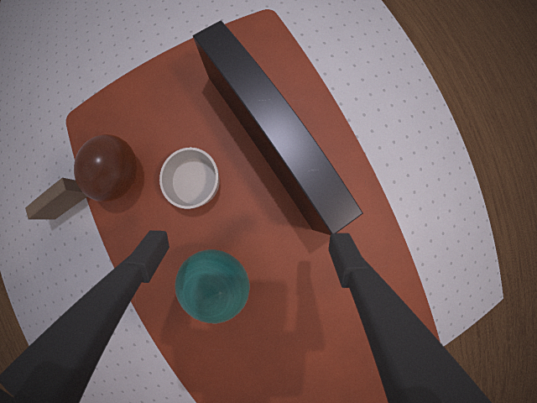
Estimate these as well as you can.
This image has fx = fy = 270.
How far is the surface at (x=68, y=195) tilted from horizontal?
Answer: 90 degrees.
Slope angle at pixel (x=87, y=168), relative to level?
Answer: 9 degrees.
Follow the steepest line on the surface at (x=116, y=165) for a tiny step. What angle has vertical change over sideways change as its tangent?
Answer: 52 degrees.
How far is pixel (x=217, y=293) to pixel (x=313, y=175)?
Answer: 9.7 cm.
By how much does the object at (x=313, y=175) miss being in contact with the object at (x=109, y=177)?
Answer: 8.9 cm.
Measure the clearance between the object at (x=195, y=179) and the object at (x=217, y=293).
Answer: 3.3 cm.
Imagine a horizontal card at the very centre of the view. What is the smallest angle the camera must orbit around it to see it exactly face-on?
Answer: 3 degrees.
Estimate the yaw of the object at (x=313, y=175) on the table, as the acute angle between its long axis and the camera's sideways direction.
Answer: 56 degrees.
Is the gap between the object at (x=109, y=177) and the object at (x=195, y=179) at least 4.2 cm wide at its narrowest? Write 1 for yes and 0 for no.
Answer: 0
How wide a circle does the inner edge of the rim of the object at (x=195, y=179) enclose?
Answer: 4.4 cm.
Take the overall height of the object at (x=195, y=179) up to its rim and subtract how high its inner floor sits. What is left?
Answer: 2.1 cm.
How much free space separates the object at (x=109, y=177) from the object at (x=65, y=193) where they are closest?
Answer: 1.0 cm.
